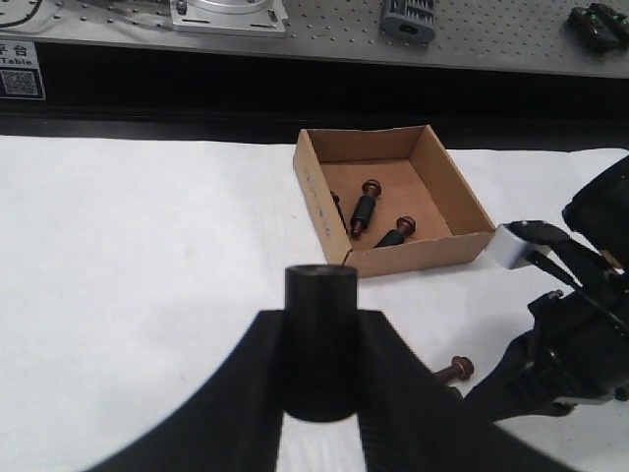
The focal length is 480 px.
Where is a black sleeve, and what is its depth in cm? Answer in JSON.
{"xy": [364, 210], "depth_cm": 46.5}
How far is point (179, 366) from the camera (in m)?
0.35
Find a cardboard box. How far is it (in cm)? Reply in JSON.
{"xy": [423, 253], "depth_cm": 42.9}
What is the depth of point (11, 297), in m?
0.36
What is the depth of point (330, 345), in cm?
10.8
